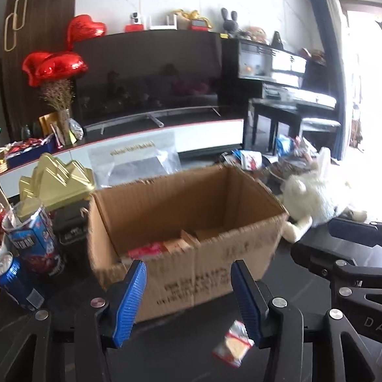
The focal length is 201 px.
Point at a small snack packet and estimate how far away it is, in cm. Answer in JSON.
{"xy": [233, 344], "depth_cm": 22.9}
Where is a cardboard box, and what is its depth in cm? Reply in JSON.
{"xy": [188, 220], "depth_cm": 37.1}
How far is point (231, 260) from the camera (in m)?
0.233
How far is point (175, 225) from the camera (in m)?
0.368
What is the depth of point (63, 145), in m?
1.163
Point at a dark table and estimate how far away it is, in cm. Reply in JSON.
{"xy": [178, 377], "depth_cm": 20.1}
